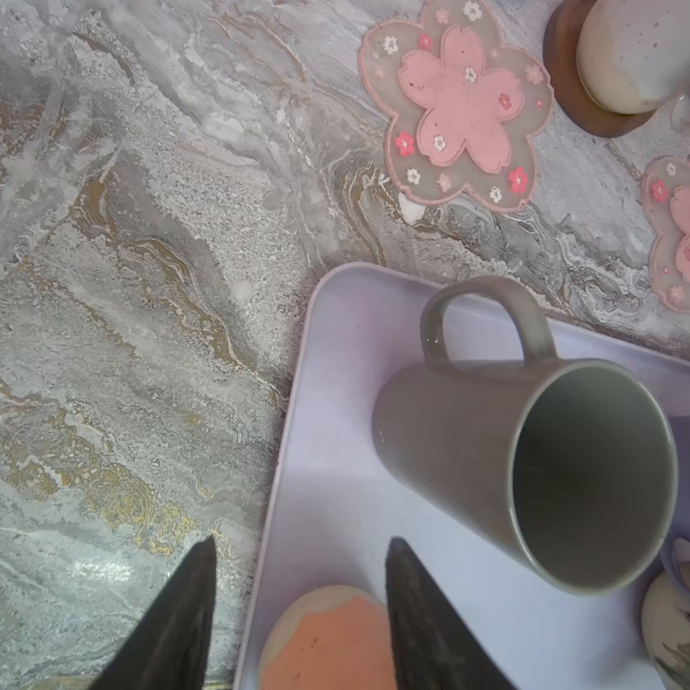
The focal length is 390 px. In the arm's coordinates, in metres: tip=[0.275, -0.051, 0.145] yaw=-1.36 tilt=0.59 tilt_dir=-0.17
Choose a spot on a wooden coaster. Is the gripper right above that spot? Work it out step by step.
Wooden coaster: pixel (602, 123)
Where the gripper would land: (240, 450)
Gap right in the image ≈ 0.270 m
Gap up in the image ≈ 0.219 m
Image right, in the arm's axes = (cos(yaw), sin(yaw)) = (cos(-1.36), sin(-1.36)) = (0.209, -0.978)
Image up, in the arm's axes = (-sin(yaw), cos(yaw)) = (0.978, 0.209)
Move = gap right × image right + gap up × image up = 0.270 × (0.209, -0.978) + 0.219 × (0.978, 0.209) = (0.271, -0.218) m
New position = tip + move = (0.275, -0.051) + (0.271, -0.218) = (0.546, -0.269) m
Distance to move = √(0.271² + (-0.218)²) = 0.348 m
Lined up (within 0.02 m)? 0.348 ≥ 0.02, so no
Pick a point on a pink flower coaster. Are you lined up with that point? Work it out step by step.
Pink flower coaster: pixel (461, 89)
Where the gripper would land: (240, 450)
Gap right in the image ≈ 0.154 m
Gap up in the image ≈ 0.230 m
Image right, in the arm's axes = (cos(yaw), sin(yaw)) = (cos(-1.36), sin(-1.36)) = (0.209, -0.978)
Image up, in the arm's axes = (-sin(yaw), cos(yaw)) = (0.978, 0.209)
Move = gap right × image right + gap up × image up = 0.154 × (0.209, -0.978) + 0.230 × (0.978, 0.209) = (0.257, -0.103) m
New position = tip + move = (0.275, -0.051) + (0.257, -0.103) = (0.532, -0.154) m
Distance to move = √(0.257² + (-0.103)²) = 0.277 m
Lined up (within 0.02 m)? 0.277 ≥ 0.02, so no
